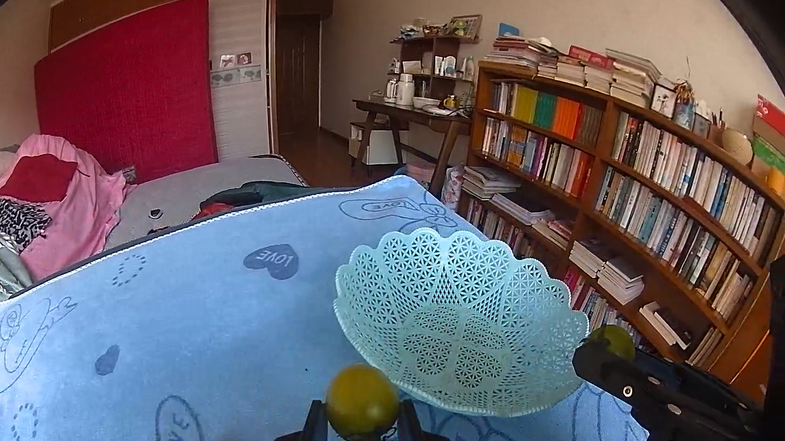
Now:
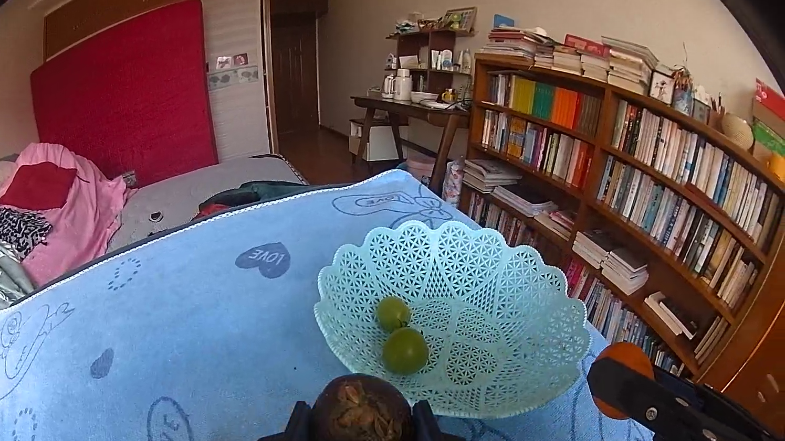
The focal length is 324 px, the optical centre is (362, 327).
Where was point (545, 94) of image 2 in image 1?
[547, 103]
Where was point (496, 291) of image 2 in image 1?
[502, 301]
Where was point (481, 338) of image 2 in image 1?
[487, 344]
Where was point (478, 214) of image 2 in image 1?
[476, 221]
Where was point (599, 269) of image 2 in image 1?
[595, 279]
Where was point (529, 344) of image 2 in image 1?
[533, 351]
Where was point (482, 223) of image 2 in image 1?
[483, 231]
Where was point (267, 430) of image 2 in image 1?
[281, 430]
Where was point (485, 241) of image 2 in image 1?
[494, 253]
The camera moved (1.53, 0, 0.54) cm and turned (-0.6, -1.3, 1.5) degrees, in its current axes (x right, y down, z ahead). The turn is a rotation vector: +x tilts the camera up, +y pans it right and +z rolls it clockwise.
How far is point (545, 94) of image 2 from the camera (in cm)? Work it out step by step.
Same point in image 1: (547, 103)
Lens distortion: too large to triangulate
Estimated depth ≈ 103.4 cm
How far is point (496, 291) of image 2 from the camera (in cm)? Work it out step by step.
Same point in image 1: (502, 301)
Lens distortion: too large to triangulate
Estimated depth ≈ 29.7 cm
